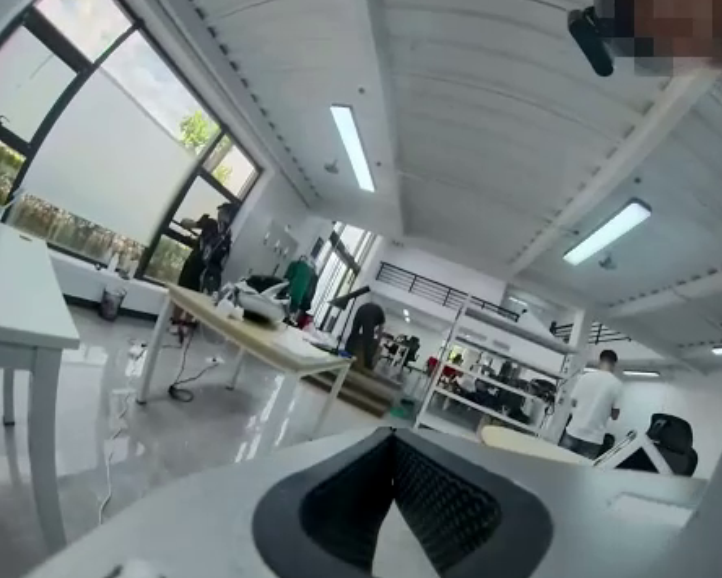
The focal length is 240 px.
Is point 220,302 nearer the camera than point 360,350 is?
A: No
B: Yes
B

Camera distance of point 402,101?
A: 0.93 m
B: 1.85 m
B

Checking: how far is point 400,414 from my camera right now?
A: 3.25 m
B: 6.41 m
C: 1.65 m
A

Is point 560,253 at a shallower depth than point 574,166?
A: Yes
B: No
B

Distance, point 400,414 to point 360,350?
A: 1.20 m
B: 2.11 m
A

